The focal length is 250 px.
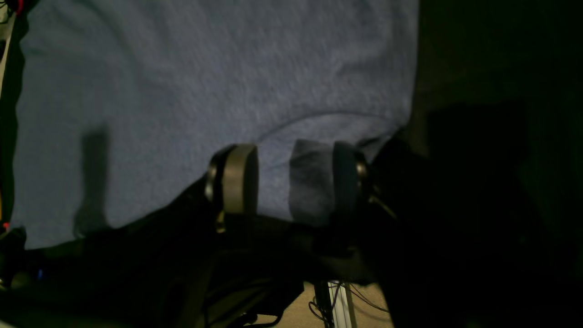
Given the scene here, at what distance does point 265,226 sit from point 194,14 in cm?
21.2

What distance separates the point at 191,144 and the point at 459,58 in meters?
0.221

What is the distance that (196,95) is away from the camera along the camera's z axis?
9.29 inches

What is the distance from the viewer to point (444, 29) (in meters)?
0.163

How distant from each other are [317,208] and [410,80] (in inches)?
4.25

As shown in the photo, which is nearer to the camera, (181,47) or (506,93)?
(506,93)

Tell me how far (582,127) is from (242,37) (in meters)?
0.236

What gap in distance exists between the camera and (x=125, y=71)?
27.5 cm

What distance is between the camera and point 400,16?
168 mm

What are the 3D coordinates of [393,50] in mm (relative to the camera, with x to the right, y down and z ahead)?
(69, -78, 170)

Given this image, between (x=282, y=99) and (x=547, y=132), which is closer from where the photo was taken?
(x=547, y=132)

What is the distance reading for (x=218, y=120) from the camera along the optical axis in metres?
0.226

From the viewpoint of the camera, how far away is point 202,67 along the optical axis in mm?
234

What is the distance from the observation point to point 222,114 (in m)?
0.224

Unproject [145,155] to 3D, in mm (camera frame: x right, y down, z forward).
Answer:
(-152, -10, 257)

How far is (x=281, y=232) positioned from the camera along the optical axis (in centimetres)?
19.9

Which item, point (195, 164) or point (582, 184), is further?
point (195, 164)
